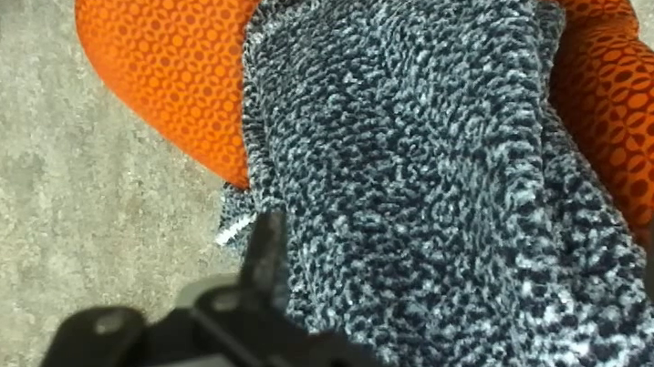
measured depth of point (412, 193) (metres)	0.47
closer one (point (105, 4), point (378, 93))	point (378, 93)
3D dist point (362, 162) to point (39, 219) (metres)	1.41
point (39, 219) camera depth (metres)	1.69
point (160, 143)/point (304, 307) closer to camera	point (304, 307)
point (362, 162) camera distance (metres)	0.49
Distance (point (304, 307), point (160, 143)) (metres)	1.10
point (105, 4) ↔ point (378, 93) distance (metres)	0.37
